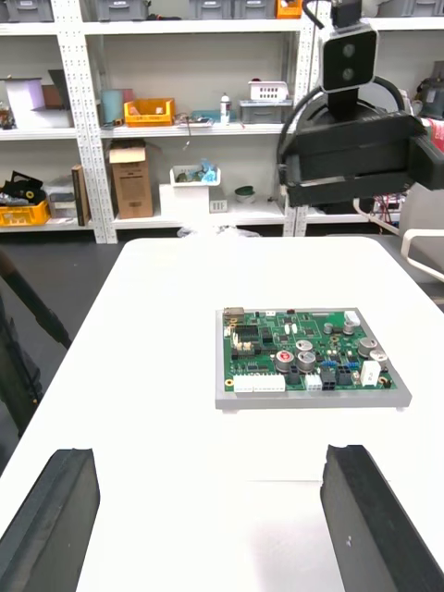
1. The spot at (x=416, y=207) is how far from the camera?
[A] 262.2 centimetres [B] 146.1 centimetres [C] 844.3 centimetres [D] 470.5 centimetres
[B]
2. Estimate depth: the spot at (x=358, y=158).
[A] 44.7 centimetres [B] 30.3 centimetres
[B]
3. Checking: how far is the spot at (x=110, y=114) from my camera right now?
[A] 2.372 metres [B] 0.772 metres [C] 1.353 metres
[A]
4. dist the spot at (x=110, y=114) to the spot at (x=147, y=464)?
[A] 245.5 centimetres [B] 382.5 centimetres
[A]
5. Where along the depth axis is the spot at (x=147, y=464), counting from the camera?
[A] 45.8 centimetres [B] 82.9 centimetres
[A]
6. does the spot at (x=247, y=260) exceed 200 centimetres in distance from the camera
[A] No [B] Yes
[A]
